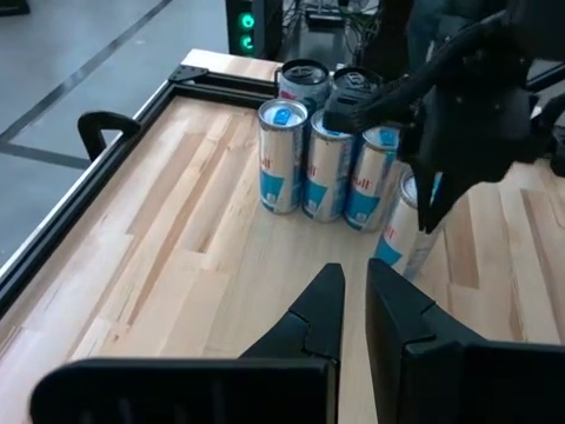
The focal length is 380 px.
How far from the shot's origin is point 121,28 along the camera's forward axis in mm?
2900

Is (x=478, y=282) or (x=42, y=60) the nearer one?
(x=478, y=282)

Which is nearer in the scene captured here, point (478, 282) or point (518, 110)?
point (518, 110)

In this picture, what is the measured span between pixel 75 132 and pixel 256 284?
78.30 inches

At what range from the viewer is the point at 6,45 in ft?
8.740

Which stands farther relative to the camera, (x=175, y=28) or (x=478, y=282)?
(x=175, y=28)

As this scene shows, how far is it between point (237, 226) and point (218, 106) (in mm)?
296

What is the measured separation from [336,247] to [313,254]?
1.17 inches

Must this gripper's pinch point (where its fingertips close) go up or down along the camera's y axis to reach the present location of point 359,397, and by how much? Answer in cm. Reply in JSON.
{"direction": "down", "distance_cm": 15.2}

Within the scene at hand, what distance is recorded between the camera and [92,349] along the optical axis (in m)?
0.416

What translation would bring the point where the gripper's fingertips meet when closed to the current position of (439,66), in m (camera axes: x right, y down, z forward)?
(0.074, -0.105, 0.108)

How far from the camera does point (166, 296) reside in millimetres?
460

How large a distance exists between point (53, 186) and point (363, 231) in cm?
174.4

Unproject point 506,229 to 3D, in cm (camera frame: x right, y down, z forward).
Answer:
(33.2, 2.5, 53.9)

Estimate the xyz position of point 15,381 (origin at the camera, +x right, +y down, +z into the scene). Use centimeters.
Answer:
(-26.5, 16.8, 39.3)

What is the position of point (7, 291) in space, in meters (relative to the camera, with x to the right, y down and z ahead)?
(-0.305, 0.089, 0.442)

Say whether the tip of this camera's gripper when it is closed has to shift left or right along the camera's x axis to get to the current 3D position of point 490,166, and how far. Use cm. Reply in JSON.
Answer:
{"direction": "right", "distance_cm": 9.9}

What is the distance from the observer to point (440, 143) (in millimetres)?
205

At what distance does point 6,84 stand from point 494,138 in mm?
2859

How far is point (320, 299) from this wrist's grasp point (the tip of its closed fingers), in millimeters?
32

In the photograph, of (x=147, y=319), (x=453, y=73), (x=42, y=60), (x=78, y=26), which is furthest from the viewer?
(x=78, y=26)

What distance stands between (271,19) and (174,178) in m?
1.747

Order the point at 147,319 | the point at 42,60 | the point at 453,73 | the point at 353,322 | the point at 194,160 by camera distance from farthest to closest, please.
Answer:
1. the point at 42,60
2. the point at 194,160
3. the point at 147,319
4. the point at 453,73
5. the point at 353,322

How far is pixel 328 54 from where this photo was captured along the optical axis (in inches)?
98.35

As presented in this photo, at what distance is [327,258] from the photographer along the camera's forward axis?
44.7 centimetres

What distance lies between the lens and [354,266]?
0.440 meters

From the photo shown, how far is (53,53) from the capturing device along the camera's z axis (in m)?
2.619
